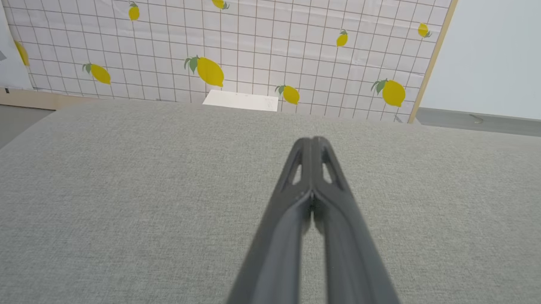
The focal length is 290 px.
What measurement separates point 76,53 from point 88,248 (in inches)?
35.08

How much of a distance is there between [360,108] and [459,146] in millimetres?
594

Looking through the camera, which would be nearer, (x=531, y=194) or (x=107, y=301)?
(x=107, y=301)

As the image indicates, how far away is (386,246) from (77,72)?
1053mm

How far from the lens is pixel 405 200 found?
0.297 meters

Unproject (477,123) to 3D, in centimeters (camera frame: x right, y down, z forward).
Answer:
(88.5, -11.9, 117.3)

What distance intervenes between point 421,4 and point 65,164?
881mm

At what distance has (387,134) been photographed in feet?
1.335

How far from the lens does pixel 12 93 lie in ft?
3.344

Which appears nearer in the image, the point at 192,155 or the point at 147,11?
the point at 192,155

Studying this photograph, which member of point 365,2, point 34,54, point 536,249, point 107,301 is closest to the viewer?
point 107,301

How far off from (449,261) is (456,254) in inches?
0.50

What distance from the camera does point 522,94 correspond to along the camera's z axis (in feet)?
3.519

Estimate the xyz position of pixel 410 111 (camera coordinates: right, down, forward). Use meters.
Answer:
(0.478, -0.140, 0.960)

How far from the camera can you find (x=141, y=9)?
826 millimetres

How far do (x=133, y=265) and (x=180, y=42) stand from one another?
77.8cm

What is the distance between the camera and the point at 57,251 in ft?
0.802

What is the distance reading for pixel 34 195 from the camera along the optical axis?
0.292m

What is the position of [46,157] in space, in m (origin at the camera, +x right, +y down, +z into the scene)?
(-0.242, 0.006, 0.338)

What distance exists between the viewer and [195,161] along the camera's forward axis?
33.7 cm

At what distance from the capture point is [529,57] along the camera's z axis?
0.984 meters

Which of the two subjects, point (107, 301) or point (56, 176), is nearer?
point (107, 301)

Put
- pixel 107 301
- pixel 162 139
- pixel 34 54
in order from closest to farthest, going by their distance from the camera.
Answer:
pixel 107 301 → pixel 162 139 → pixel 34 54
